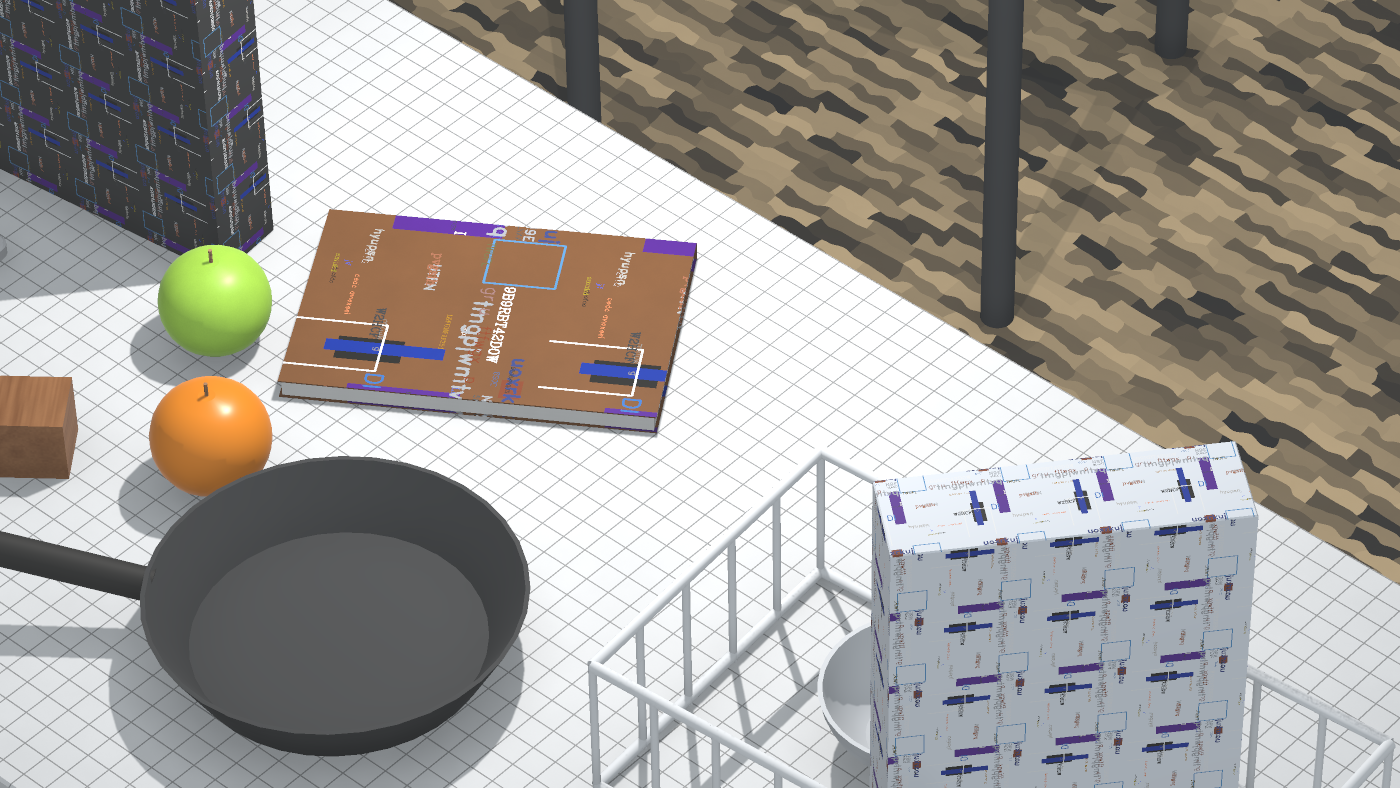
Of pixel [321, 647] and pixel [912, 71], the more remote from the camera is pixel [912, 71].
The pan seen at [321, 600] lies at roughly 356 cm from the camera.
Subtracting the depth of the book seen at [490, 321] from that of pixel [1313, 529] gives 83 cm.
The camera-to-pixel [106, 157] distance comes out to 378 cm.
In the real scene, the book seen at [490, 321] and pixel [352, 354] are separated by 9 cm, point to point.
